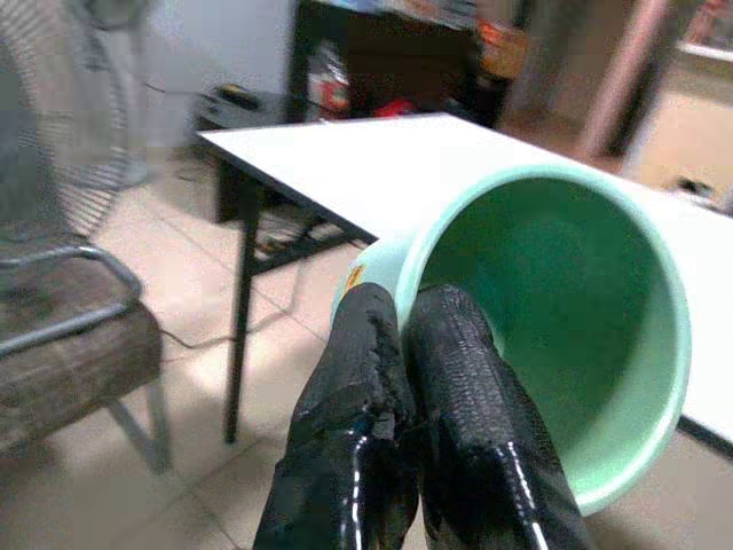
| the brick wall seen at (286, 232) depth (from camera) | Not in the image |
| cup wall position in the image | (573, 332) |
